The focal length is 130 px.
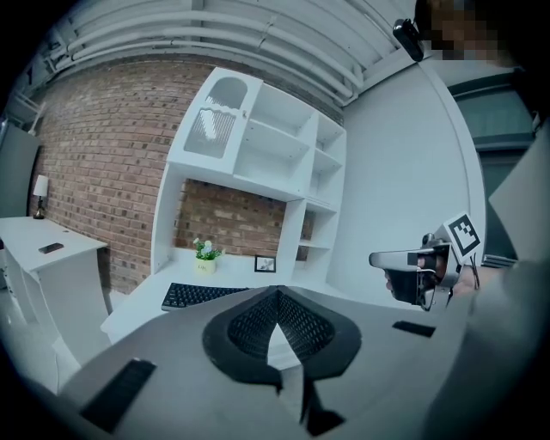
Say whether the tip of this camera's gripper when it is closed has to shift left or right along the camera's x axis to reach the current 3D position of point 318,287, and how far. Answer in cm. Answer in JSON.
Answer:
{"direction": "right", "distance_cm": 26.5}

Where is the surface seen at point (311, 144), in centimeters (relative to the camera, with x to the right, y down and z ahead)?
(22.5, -46.9, 71.8)

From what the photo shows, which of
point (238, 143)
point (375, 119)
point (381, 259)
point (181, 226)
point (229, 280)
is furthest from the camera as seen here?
point (375, 119)

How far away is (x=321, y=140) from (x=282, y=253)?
981 mm

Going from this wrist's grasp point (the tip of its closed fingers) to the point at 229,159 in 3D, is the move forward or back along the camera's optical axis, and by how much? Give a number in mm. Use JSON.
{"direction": "forward", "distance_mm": 418}

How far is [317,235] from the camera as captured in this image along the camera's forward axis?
94.3cm

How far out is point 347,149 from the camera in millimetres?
1174

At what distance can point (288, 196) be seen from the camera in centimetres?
74.8

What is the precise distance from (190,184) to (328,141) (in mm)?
1123

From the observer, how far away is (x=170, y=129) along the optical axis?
0.644m

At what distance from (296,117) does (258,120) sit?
0.912 ft

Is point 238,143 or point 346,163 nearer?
point 238,143

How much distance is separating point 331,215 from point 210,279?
82.8cm

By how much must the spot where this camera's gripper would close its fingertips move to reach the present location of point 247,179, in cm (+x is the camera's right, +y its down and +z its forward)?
(-13.5, -24.8, 47.5)

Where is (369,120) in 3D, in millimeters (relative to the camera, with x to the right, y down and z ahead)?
(946, -1007, 938)

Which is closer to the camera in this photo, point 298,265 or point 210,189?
point 210,189

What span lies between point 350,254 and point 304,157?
0.864m

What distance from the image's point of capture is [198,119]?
0.464 metres

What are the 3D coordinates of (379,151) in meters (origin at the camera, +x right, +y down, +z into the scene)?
(0.899, -0.595, 0.861)

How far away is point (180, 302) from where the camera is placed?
1.020 ft

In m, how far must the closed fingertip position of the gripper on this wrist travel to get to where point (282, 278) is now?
0.750

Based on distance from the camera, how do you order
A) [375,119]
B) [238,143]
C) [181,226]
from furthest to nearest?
[375,119], [181,226], [238,143]

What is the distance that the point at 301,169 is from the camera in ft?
2.564

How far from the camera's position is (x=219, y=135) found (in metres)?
0.510

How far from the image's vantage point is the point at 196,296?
371 mm

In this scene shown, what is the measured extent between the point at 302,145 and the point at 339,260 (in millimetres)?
998
